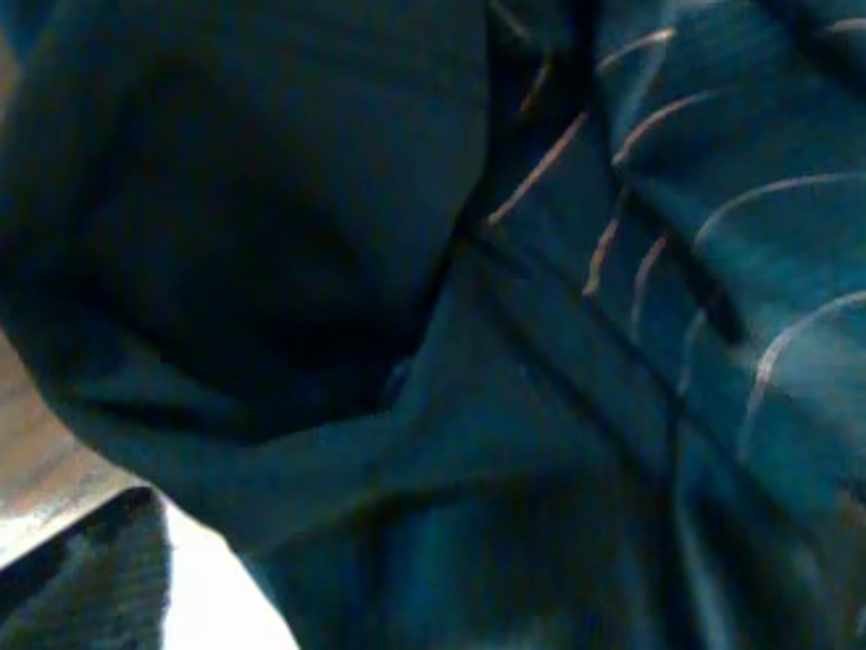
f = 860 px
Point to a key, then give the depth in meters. I can't tell, because I don't see any key.
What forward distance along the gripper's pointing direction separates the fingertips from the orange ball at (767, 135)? This photo doesn't show any orange ball.
What vertical correction in the tool frame aligns the tool tip with the jersey at (840, 119)? up: 0.041 m
